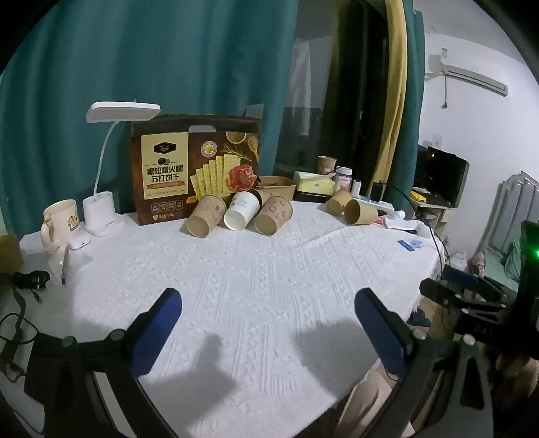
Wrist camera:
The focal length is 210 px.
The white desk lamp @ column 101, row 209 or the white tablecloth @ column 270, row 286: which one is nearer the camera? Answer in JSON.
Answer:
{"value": "white tablecloth"}
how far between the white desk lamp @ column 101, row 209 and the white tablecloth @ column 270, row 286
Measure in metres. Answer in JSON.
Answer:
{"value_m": 0.428}
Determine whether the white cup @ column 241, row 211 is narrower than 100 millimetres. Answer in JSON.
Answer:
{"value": true}
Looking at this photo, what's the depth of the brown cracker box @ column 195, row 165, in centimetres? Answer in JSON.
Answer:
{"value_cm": 45.3}
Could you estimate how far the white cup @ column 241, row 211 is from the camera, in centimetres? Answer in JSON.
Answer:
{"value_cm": 45.0}
